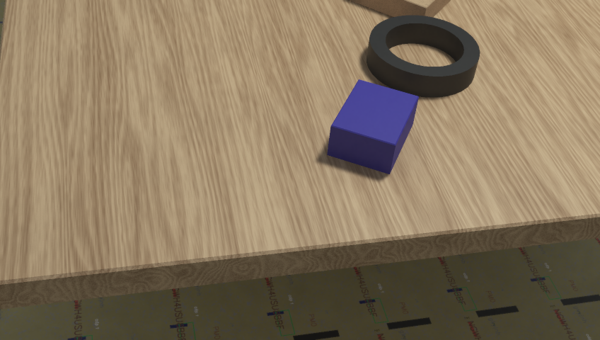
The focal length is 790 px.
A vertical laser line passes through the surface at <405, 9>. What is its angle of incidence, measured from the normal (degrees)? around 90°
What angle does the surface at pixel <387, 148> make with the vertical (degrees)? around 0°
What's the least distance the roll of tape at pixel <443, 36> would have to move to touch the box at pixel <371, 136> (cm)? around 4.3 cm
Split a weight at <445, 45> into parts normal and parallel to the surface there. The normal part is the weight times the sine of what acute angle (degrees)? around 0°
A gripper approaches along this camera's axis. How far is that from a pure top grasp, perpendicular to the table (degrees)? around 48°
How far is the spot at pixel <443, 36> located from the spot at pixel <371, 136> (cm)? around 20.5 cm
